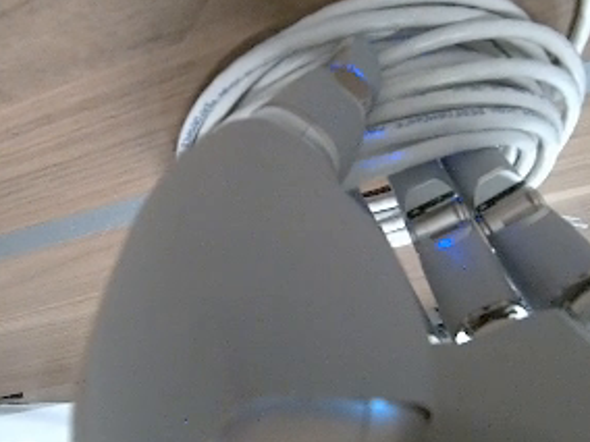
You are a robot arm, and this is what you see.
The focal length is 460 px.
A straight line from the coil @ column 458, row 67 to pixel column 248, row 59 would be 0.06 m long.
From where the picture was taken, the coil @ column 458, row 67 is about 0.13 m away.
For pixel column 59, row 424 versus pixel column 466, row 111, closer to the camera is pixel column 466, row 111.
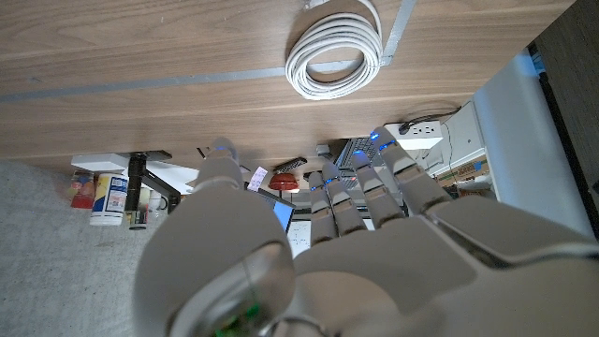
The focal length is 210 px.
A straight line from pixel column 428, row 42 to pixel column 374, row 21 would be 0.10 m long.
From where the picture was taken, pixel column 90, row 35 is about 0.29 m away.
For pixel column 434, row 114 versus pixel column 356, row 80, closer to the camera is pixel column 356, row 80.
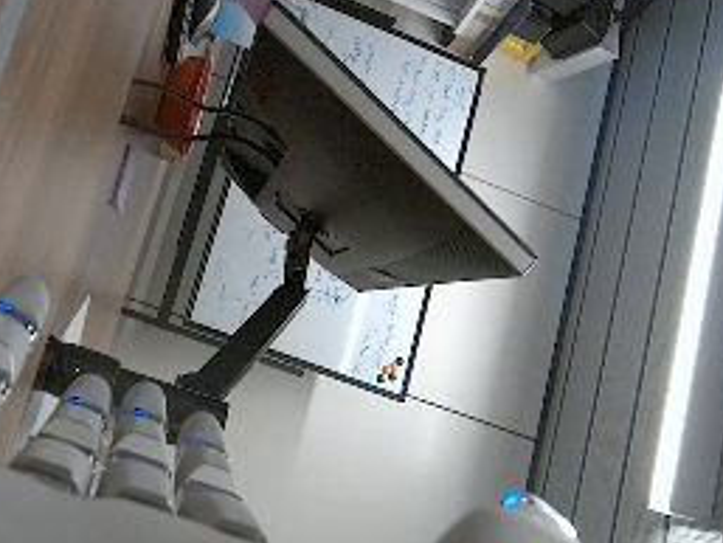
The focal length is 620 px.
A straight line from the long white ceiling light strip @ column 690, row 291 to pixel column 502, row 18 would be 1.20 m long.
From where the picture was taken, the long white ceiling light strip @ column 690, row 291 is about 1.88 m away.
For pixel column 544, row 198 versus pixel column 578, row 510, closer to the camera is pixel column 578, row 510.
